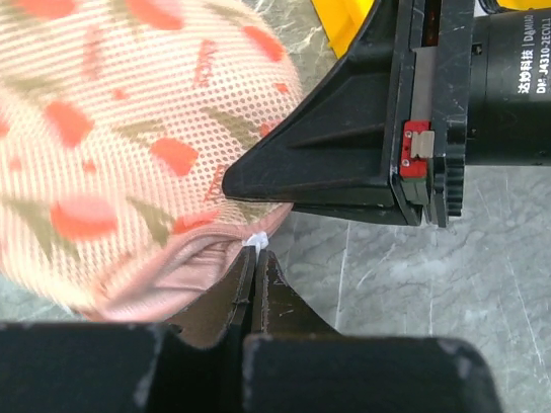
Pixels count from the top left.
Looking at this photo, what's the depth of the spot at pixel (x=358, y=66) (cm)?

16.3 cm

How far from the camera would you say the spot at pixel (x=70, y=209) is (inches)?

6.6 in

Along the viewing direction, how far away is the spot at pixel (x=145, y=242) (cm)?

16.7 cm

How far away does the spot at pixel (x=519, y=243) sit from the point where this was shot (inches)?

13.0 in

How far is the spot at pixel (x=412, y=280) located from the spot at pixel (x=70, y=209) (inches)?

9.1 in

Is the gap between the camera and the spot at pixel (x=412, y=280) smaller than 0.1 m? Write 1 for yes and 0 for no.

0

